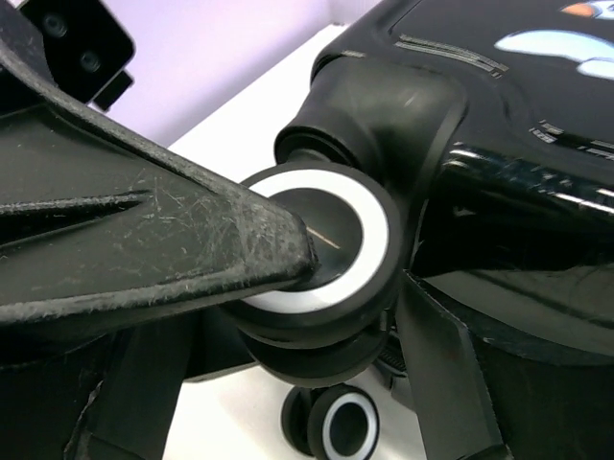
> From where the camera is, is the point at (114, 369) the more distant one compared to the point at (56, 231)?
yes
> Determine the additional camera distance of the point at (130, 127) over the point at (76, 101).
44.7 cm
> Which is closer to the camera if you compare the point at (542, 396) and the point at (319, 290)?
the point at (542, 396)
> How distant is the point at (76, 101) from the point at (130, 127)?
50.5 cm
